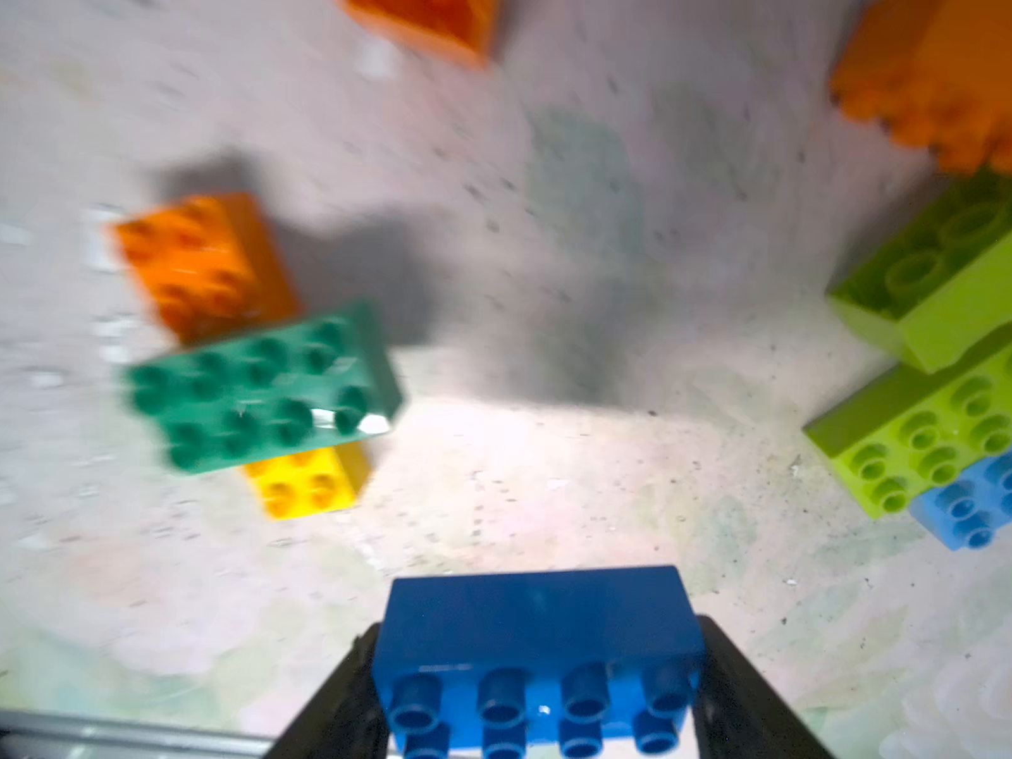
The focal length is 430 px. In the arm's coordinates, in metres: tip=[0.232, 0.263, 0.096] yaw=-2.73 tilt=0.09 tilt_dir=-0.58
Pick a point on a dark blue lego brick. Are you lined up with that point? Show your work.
Dark blue lego brick: at (535, 611)
Going straight down, the gripper lands at: (533, 635)
Error right in the image ≈ 0.000 m
Error up in the image ≈ 0.012 m
Image right, in the arm's axes = (cos(yaw), sin(yaw)) = (cos(-2.73), sin(-2.73)) = (-0.916, -0.400)
Image up, in the arm's axes = (-sin(yaw), cos(yaw)) = (0.400, -0.916)
Move = error right · image right + error up · image up = 0.000 · (-0.916, -0.400) + 0.012 · (0.400, -0.916) = (0.005, -0.011) m
Goal = tip + move = (0.232, 0.263) + (0.005, -0.011) = (0.237, 0.252) m
Length of the move = √(0.005² + (-0.011)²) = 0.012 m
Lined up (within 0.02 m)? 0.012 < 0.02, so yes
